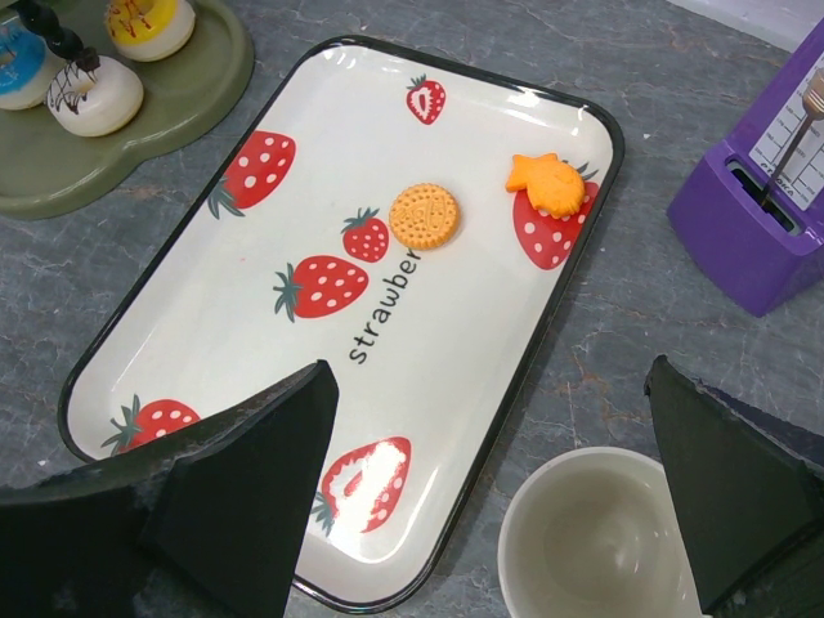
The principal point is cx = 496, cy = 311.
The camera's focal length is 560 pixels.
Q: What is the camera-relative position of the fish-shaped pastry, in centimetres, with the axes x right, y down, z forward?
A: [3.5, -8.5, 36.5]
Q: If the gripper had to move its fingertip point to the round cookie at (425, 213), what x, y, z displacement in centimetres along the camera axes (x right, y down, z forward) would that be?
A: [-4.6, -8.3, 22.5]
